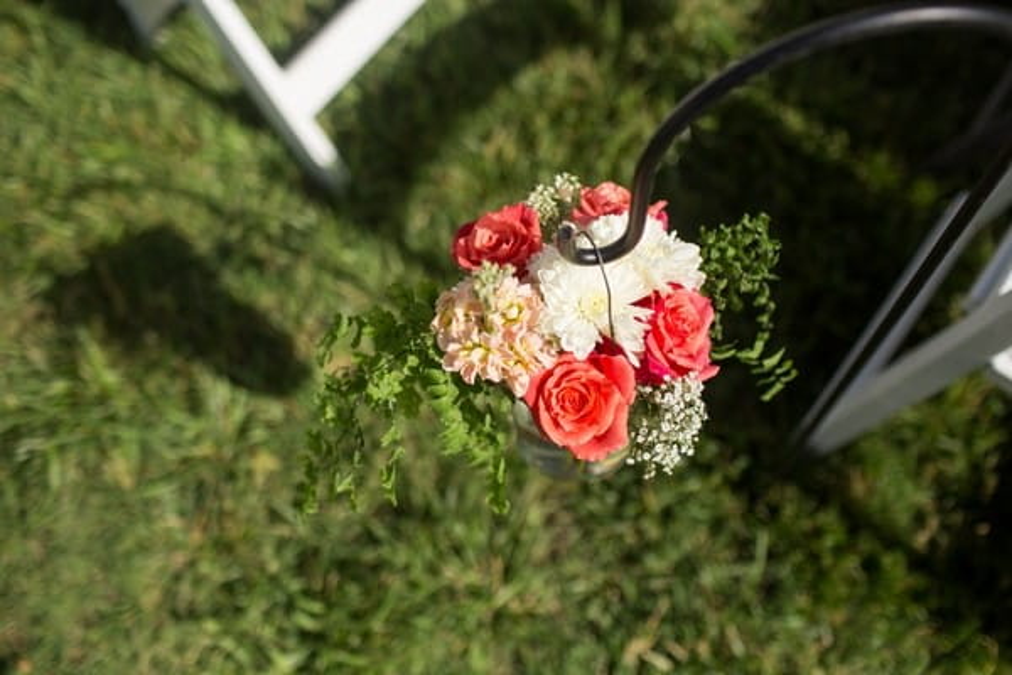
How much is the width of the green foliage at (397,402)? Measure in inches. I'd estimate 4.3 inches.
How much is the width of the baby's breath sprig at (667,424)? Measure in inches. I'd estimate 1.6 inches.
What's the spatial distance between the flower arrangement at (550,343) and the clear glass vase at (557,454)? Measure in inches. 8.1 inches
